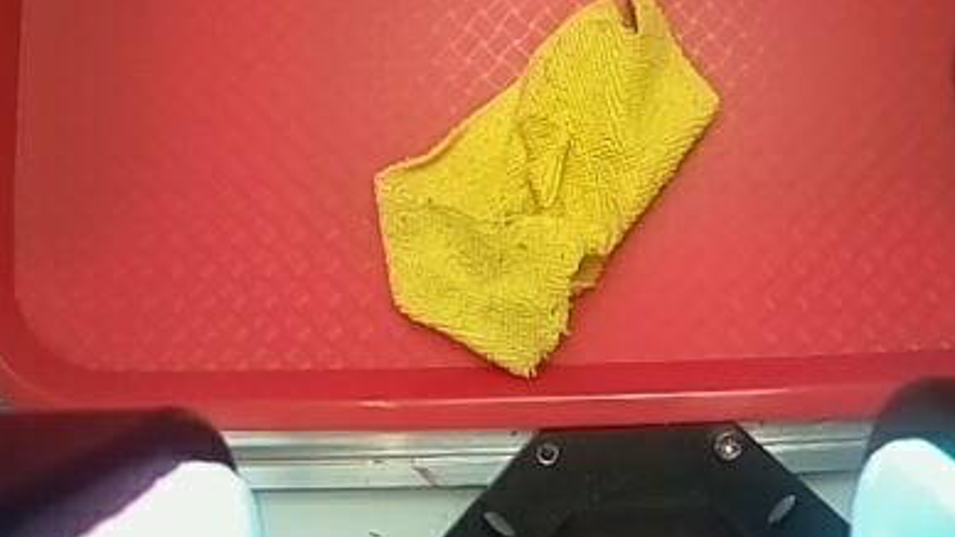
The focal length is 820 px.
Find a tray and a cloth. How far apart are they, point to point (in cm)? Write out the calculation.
Tray: pixel (151, 183), depth ≈ 29.3 cm
Cloth: pixel (535, 183), depth ≈ 27.2 cm
Difference across the image ≈ 14.0 cm
Depth difference = 29.3 - 27.2 = 2.1 cm
Straight-line distance = √(difference across the image² + depth difference²) = √(14.0² + 2.1²) = 14.2 cm
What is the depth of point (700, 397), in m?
0.27
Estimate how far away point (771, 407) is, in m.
0.27
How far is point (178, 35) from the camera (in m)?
0.30
